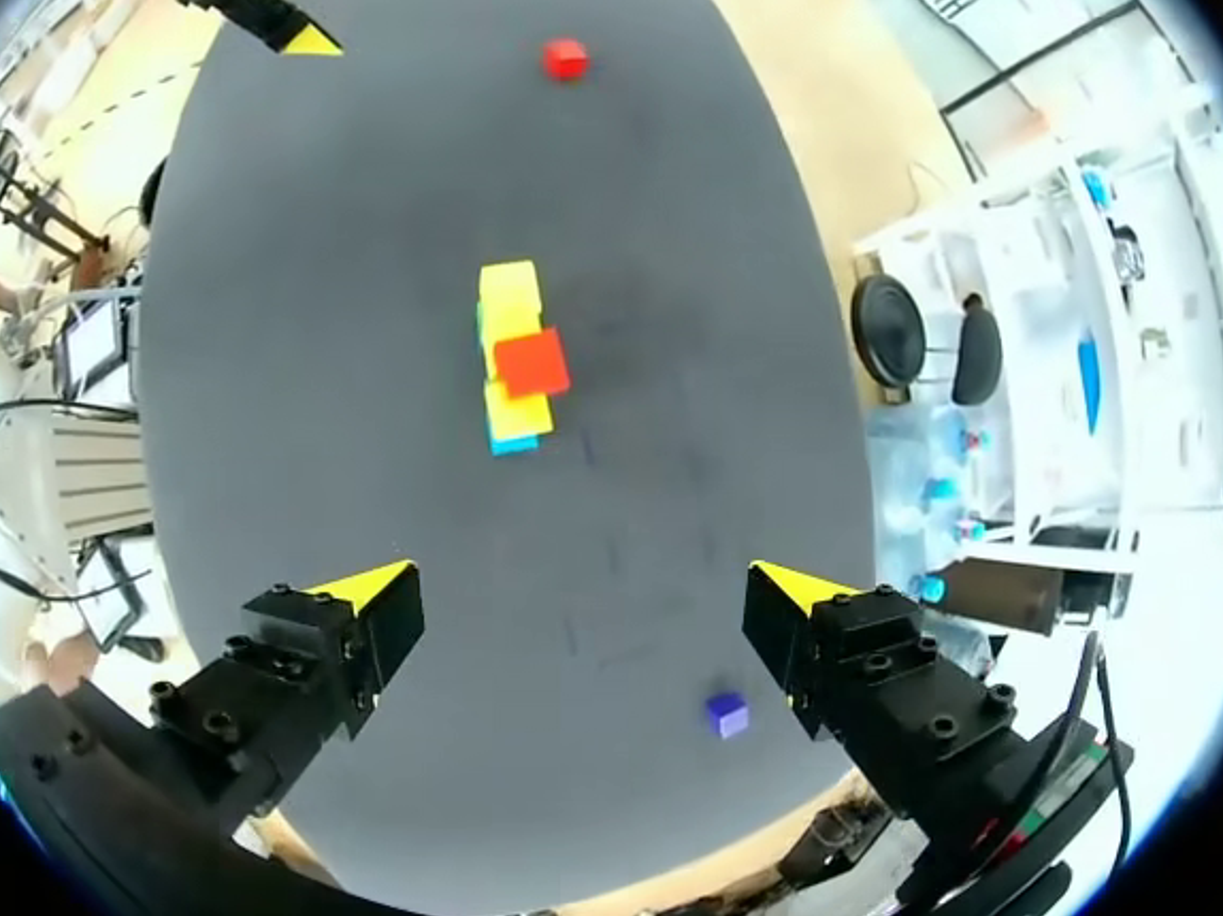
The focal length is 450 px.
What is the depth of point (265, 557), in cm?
26.0
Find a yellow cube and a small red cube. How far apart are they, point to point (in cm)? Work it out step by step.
Yellow cube: pixel (527, 416), depth ≈ 23.8 cm
Small red cube: pixel (531, 367), depth ≈ 21.0 cm
Offset in the image plane ≈ 2.4 cm
Depth offset = 23.8 − 21.0 = 2.8 cm
Distance = √(offset in the image plane² + depth offset²) = √(2.4² + 2.8²) = 3.7 cm
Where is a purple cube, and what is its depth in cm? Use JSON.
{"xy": [725, 708], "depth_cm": 33.4}
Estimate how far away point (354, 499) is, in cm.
28.6
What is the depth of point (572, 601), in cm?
32.3
